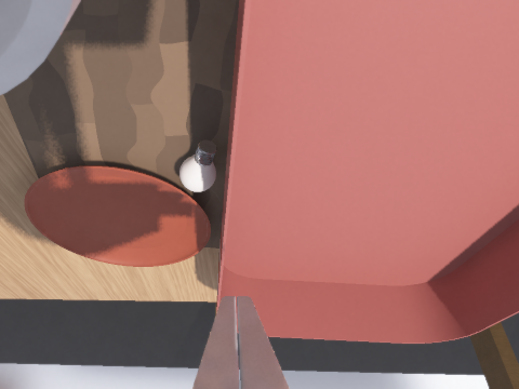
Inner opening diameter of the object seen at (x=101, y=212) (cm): 14
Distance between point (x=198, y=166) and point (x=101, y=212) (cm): 12
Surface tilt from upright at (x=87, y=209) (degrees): 90
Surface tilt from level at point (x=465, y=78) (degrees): 0
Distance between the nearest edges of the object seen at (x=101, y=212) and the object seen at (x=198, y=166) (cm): 1
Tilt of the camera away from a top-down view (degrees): 52
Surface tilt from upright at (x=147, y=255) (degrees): 69
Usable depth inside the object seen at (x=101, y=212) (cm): 1
